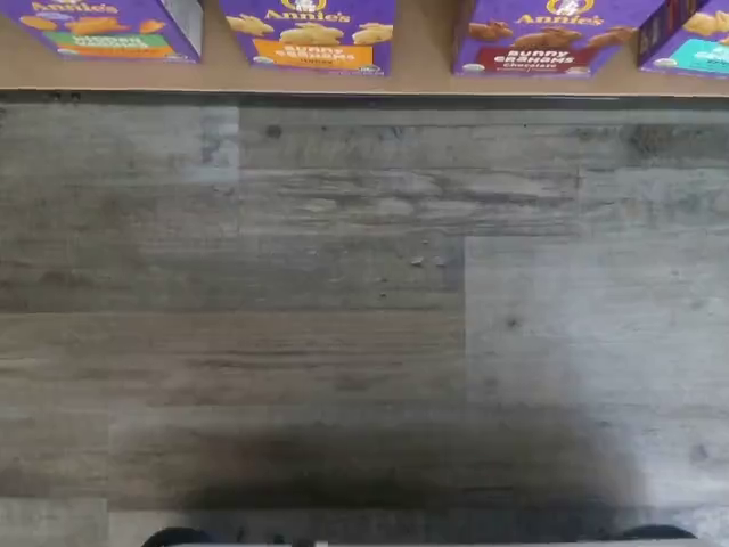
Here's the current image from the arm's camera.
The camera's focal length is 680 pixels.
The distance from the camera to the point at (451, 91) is 69.0 centimetres.
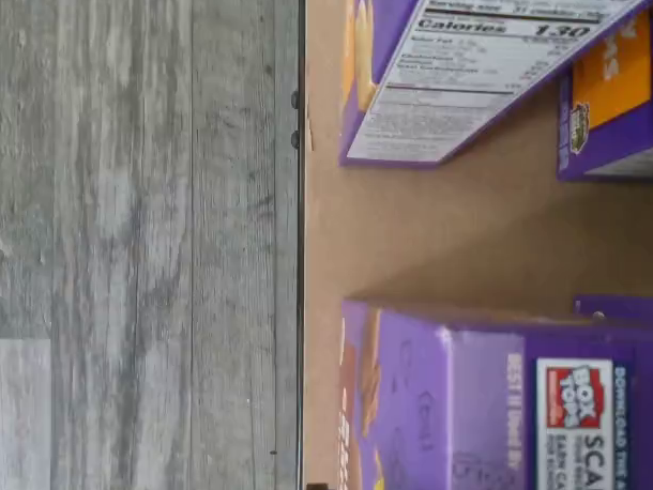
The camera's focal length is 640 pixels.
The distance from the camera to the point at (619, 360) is 10.6 centimetres.
